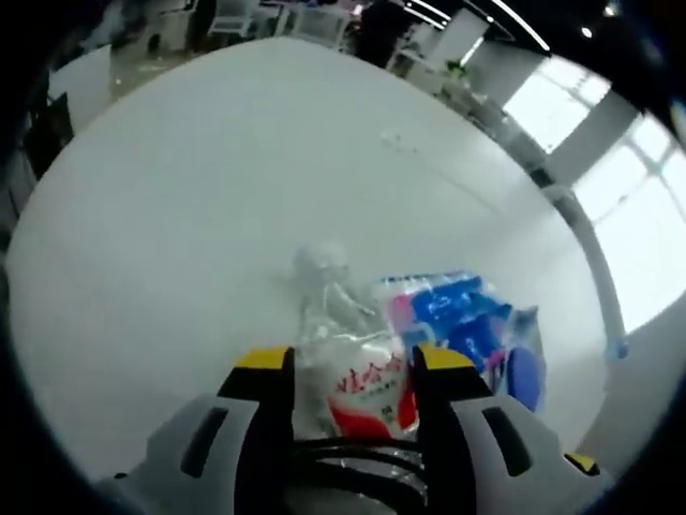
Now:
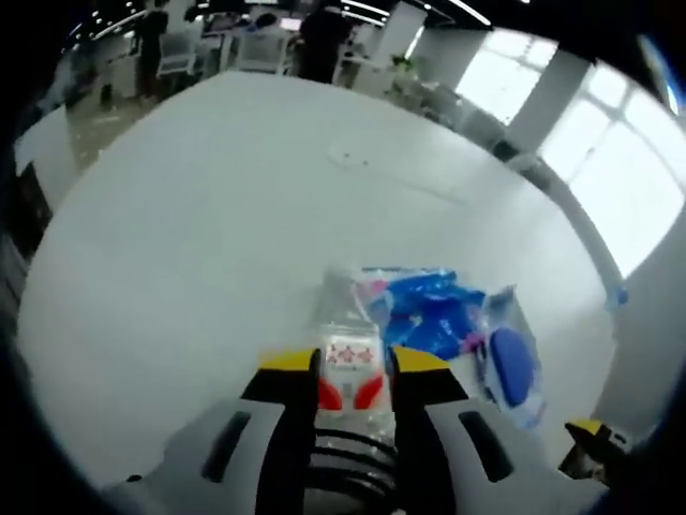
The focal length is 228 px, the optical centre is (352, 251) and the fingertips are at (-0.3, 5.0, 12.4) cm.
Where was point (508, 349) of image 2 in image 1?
[522, 369]
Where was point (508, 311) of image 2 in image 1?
[529, 331]
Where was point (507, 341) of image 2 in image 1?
[523, 361]
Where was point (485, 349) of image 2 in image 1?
[503, 365]
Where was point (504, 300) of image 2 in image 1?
[527, 319]
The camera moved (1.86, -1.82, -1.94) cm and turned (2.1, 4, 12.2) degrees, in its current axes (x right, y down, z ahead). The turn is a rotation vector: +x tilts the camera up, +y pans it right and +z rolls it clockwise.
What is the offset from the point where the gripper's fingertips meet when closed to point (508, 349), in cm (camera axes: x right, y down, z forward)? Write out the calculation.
In image 1: (522, 369)
Lens distortion: too large to triangulate
Estimated depth ≈ 21.5 cm
Right of the camera ≈ 19.5 cm
Down from the camera ≈ 12.2 cm
From the fingertips = (right, down, depth) - fingertips = (19.5, 12.2, 21.5) - (-0.3, 5.0, 12.4) = (19.8, 7.2, 9.1) cm
Between the fingers? no
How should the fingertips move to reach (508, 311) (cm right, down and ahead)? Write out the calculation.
In image 1: (529, 331)
Lens distortion: too large to triangulate
Estimated depth ≈ 25.1 cm
Right of the camera ≈ 21.5 cm
Down from the camera ≈ 8.3 cm
From the fingertips = (right, down, depth) - fingertips = (21.5, 8.3, 25.1) - (-0.3, 5.0, 12.4) = (21.8, 3.3, 12.7) cm
Between the fingers? no
